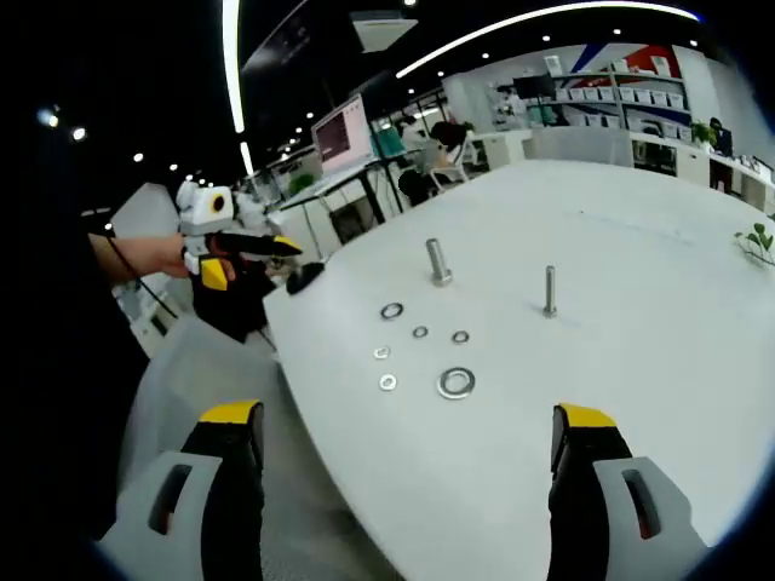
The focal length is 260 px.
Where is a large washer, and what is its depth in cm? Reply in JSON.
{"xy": [455, 381], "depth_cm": 22.8}
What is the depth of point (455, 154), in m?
2.10
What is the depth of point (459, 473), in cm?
15.5
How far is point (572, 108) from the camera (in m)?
2.07
